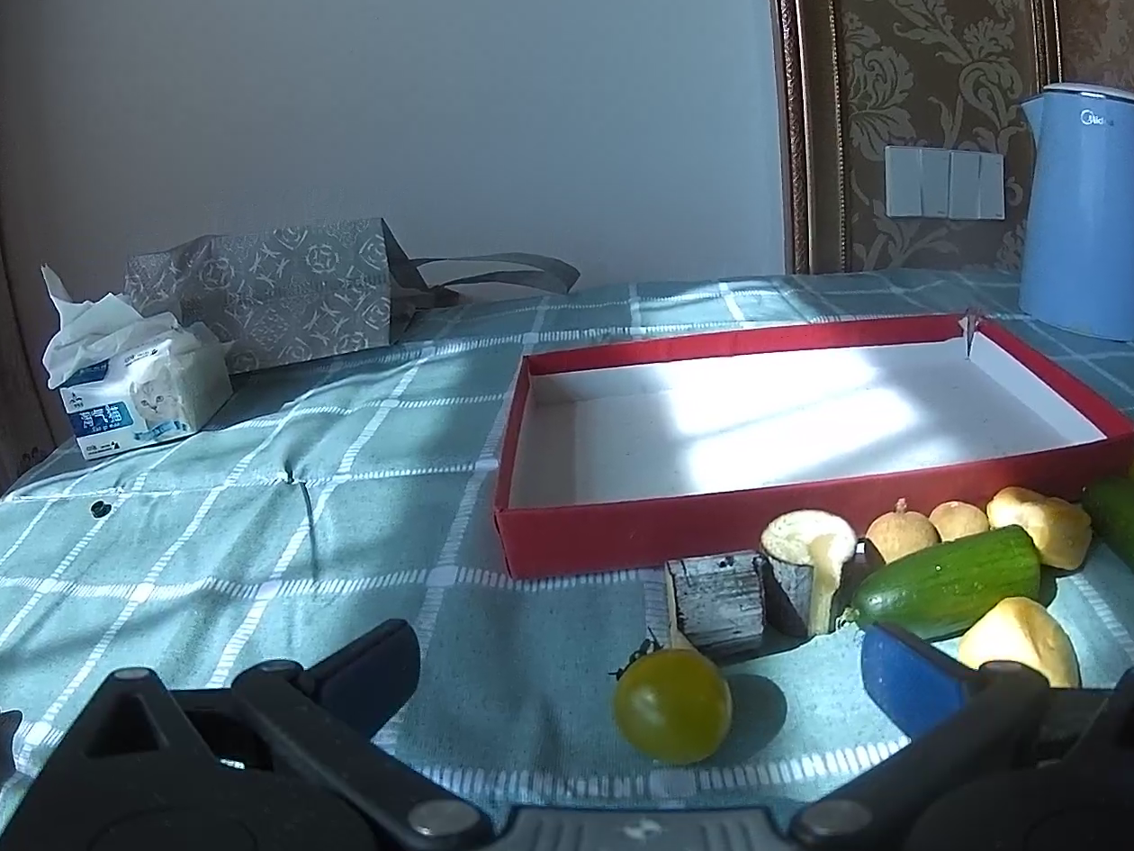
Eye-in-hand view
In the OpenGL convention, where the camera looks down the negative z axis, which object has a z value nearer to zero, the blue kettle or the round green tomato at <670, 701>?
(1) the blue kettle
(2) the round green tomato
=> (2)
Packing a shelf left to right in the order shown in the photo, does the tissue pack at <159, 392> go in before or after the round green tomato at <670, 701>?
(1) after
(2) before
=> (2)
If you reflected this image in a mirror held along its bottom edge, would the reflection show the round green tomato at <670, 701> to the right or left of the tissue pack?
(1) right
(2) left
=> (1)
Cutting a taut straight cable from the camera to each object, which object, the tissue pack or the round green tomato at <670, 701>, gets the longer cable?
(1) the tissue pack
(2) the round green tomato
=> (1)
